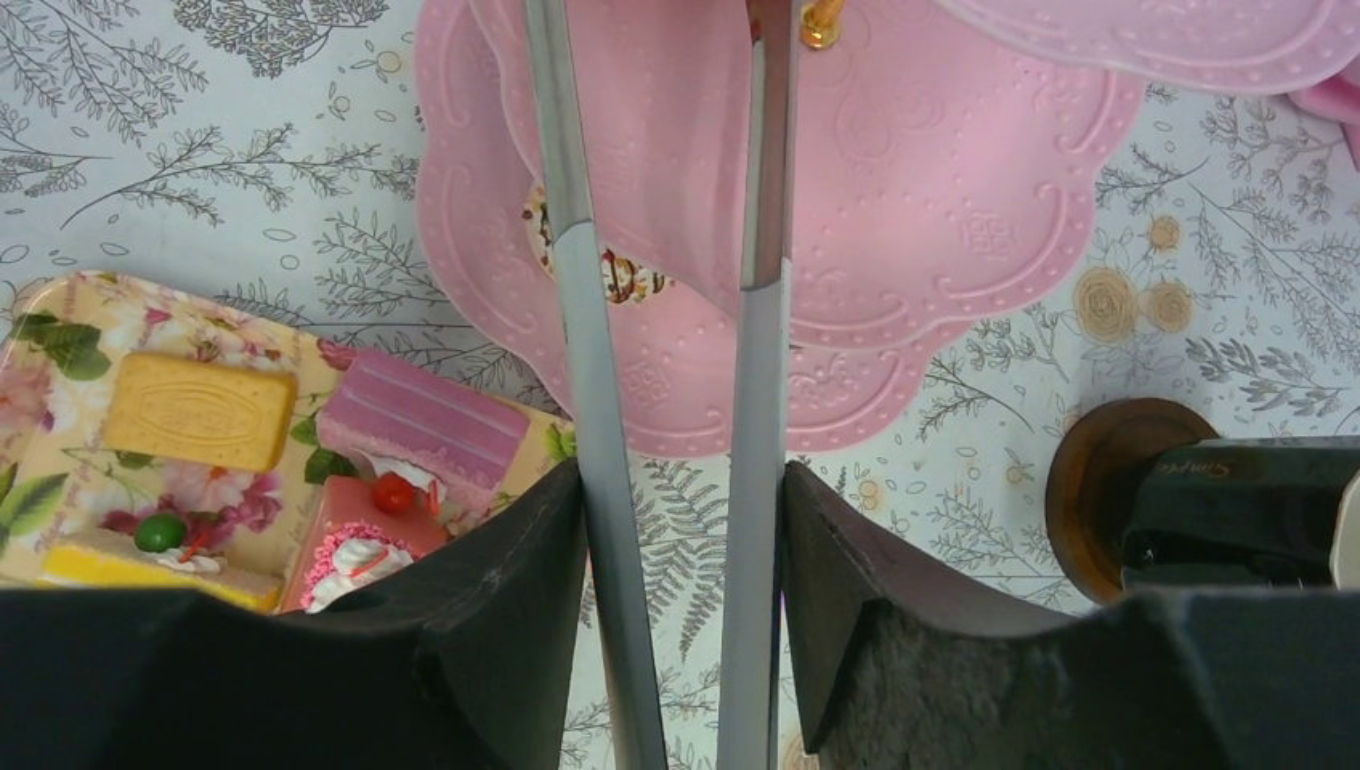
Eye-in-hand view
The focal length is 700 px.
Q1. What is the depth value of the floral tray near (x=97, y=316), in cm?
A1. 24.7

Q2. What is the depth value of the yellow biscuit near (x=201, y=413), in cm?
A2. 24.6

Q3. Width of the yellow biscuit near (x=201, y=413) please. Measure in cm.
A3. 3.4

Q4. Calculate the distance from the yellow biscuit near (x=201, y=413) to the floral tray near (x=97, y=316). Measure in cm.
A4. 5.2

